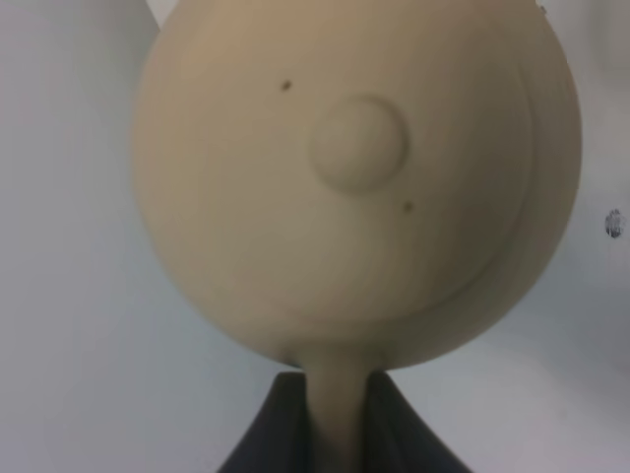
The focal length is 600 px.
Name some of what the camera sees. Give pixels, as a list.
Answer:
- brown teapot [354,177]

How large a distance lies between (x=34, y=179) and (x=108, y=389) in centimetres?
12.8

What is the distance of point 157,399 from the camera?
0.371 m

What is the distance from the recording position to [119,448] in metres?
0.359

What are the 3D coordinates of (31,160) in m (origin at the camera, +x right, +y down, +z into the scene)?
(-0.156, -0.041, 0.335)

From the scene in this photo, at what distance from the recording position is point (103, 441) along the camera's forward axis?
0.355 m

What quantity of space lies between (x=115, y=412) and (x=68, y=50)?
8.34 inches

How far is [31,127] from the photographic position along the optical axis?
1.100 feet

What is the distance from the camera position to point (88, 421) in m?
0.351

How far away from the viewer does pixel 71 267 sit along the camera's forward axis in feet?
1.136

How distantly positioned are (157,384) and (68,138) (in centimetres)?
15.6

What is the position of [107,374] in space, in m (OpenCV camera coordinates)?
(-0.122, 0.083, 0.356)

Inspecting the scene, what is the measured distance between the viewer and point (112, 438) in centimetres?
35.7

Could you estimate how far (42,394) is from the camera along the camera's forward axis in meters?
0.338

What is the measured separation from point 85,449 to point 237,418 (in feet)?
0.315
